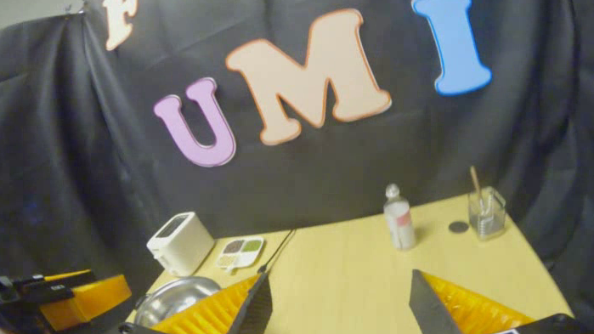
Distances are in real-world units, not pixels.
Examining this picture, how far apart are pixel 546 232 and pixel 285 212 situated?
95.9cm

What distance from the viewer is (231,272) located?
2.719ft

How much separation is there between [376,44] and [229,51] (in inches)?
18.28

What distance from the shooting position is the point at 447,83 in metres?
0.649

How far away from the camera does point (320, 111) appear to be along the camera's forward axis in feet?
2.599

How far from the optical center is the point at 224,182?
3.256ft

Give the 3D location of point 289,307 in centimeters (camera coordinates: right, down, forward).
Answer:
(-3.1, 39.4, 59.6)

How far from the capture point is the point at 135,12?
30.09 inches

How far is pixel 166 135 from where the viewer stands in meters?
0.953

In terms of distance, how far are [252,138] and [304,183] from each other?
24.6cm

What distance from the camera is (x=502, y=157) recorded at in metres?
0.661

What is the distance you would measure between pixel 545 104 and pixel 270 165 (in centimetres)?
93.2

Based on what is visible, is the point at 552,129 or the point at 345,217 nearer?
the point at 552,129

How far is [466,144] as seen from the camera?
70.2cm

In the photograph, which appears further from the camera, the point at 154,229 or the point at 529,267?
the point at 154,229

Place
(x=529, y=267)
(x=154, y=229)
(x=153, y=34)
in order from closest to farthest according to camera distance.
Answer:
1. (x=529, y=267)
2. (x=153, y=34)
3. (x=154, y=229)

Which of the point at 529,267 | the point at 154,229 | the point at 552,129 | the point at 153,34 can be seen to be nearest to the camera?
the point at 529,267

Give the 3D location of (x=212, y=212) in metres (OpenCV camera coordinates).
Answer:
(-0.344, 0.208, 1.053)

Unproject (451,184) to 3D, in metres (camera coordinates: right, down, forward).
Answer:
(0.495, 0.067, 0.773)

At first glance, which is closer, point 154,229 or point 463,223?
point 463,223

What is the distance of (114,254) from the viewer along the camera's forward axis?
3.606 ft

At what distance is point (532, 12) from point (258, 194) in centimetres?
113.6

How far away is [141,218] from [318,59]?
110.3 cm
